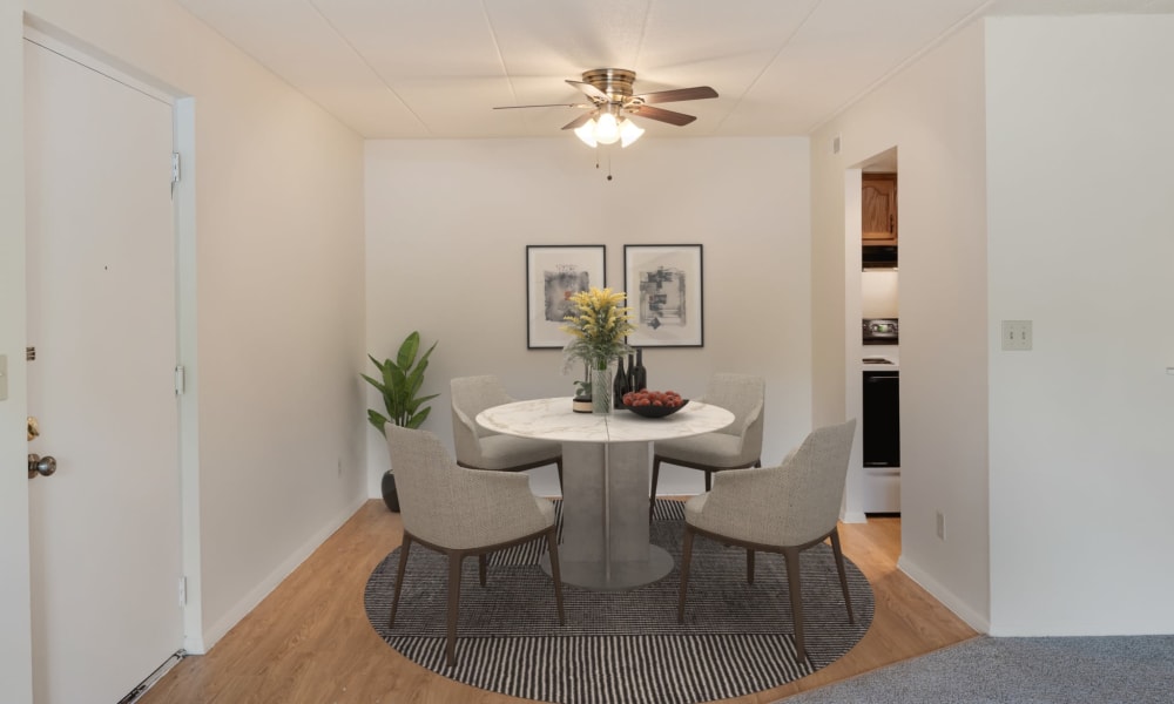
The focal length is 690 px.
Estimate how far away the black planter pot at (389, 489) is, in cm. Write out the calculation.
Opposite edges: (386, 470), (393, 512)
Physical span ≈ 28.5 cm
Span in pixels = √((393 − 386)² + (512 − 470)²) = 43 px
Distance from the camera = focal length × physical span ÷ span in pixels = 690 × 28.5 ÷ 43 = 457.3 cm
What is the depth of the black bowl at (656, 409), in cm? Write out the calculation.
Opposite edges: (624, 407), (688, 401)
Physical span ≈ 30.2 cm
Span in pixels = √((688 − 624)² + (407 − 401)²) = 64 px
Distance from the camera = focal length × physical span ÷ span in pixels = 690 × 30.2 ÷ 64 = 325.6 cm
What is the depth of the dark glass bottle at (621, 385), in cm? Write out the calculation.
Opposite edges: (622, 356), (622, 408)
Physical span ≈ 28.0 cm
Span in pixels = 408 − 356 = 52 px
Distance from the camera = focal length × physical span ÷ span in pixels = 690 × 28.0 ÷ 52 = 371.5 cm
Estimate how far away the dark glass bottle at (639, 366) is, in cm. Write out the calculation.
Opposite edges: (638, 347), (639, 391)
Physical span ≈ 23.3 cm
Span in pixels = √((639 − 638)² + (391 − 347)²) = 44 px
Distance from the camera = focal length × physical span ÷ span in pixels = 690 × 23.3 ÷ 44 = 365.4 cm
